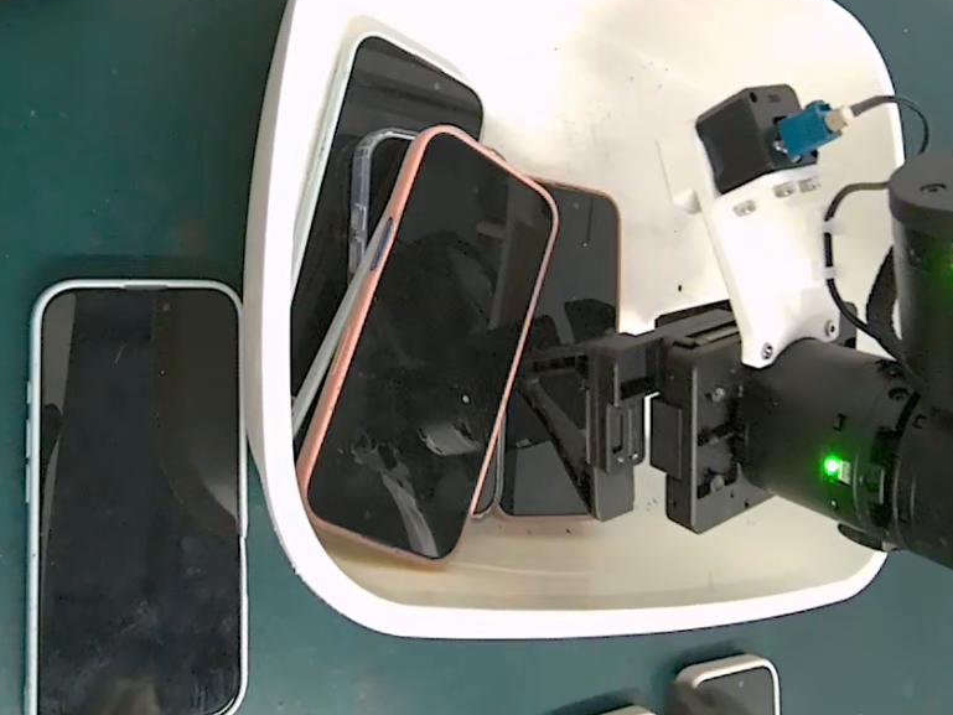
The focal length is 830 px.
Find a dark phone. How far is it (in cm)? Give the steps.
Position in the image: (397, 446)
Edges: (368, 539), (497, 160)
Size in the image = sqrt((497 - 368)^2 + (539 - 160)^2) = 400 px
Real size ≈ 14.4 cm
Distance = focal length * real size / size in the image = 830 * 14.4 / 400 = 29.9 cm
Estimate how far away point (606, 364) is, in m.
0.293
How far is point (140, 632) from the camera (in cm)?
28.6
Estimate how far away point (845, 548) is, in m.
0.404
